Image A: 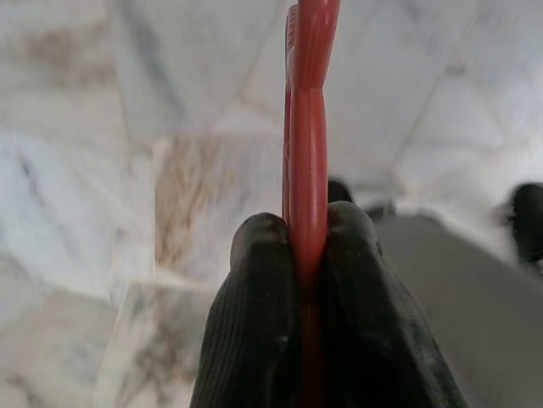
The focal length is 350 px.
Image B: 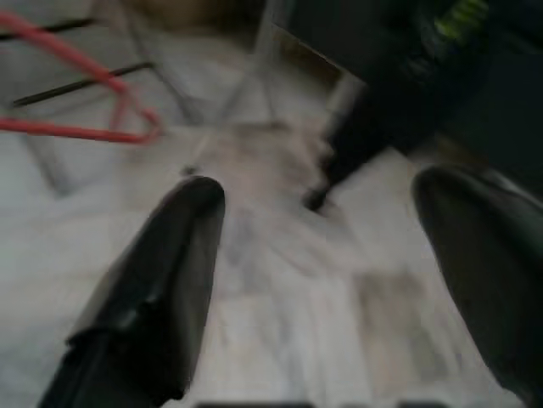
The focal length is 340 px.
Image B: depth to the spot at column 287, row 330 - 82.2 cm
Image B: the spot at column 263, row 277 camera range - 87.8 cm
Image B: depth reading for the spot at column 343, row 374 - 80.7 cm
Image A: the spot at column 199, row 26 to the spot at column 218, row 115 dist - 16.8 cm
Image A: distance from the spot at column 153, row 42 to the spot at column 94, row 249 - 43.7 cm
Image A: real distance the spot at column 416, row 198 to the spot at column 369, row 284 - 60.7 cm
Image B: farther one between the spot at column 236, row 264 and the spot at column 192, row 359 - the spot at column 236, row 264
